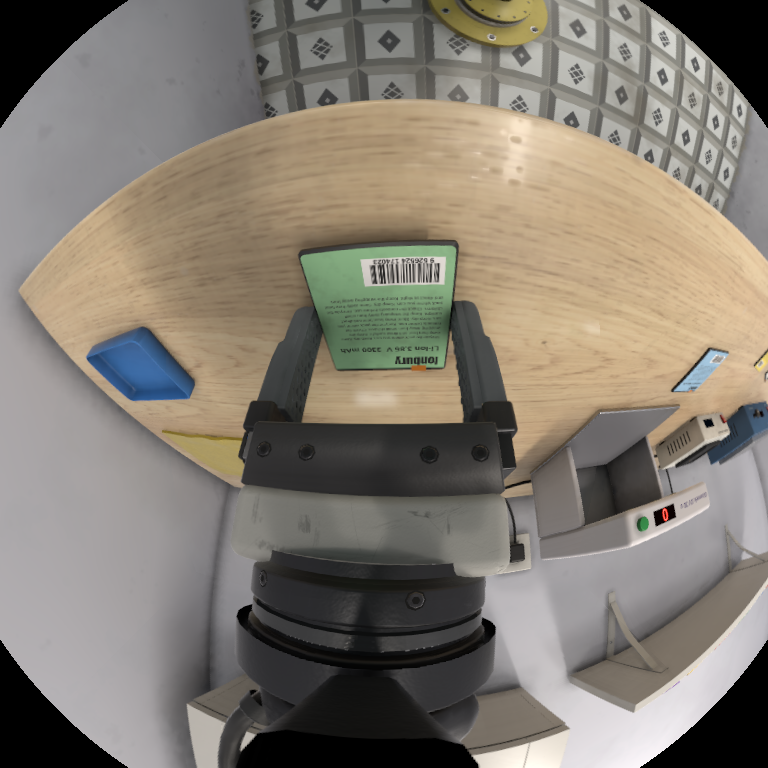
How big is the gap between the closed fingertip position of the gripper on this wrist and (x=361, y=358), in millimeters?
30

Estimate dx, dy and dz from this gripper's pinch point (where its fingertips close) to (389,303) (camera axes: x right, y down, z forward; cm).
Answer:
(0.2, -0.2, -1.1)

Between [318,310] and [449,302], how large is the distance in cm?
5.8

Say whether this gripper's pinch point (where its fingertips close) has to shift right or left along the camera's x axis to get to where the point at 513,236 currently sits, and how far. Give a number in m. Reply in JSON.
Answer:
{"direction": "right", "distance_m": 0.060}

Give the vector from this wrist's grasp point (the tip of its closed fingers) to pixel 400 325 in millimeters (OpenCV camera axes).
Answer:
(7, 5, 0)

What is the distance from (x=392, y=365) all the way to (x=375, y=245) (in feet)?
0.23

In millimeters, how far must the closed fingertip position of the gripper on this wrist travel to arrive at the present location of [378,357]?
26

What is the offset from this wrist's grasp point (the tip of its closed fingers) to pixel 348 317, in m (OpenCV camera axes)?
(-0.016, 0.002, -0.003)

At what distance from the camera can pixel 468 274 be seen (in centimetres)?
12.8

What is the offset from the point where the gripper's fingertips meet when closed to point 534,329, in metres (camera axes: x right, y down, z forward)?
(0.094, -0.002, 0.028)

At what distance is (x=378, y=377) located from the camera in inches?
7.94

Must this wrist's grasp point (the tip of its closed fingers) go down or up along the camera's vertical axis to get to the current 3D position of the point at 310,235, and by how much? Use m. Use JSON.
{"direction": "up", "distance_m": 0.037}

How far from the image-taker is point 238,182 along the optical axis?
0.09 metres

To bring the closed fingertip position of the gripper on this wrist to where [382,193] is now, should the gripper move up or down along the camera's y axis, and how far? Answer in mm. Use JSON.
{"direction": "up", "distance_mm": 47}

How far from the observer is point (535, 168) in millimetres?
79

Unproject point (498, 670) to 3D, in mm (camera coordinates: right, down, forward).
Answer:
(236, 591, 316)

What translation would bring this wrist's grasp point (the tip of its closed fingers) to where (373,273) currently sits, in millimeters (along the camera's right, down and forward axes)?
(-4, -11, -23)

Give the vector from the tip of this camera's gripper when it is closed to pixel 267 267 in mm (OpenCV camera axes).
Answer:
(-61, -29, 1)

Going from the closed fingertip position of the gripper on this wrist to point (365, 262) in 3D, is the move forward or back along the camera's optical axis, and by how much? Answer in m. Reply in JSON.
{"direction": "back", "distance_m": 0.027}

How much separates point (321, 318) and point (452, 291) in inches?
2.35
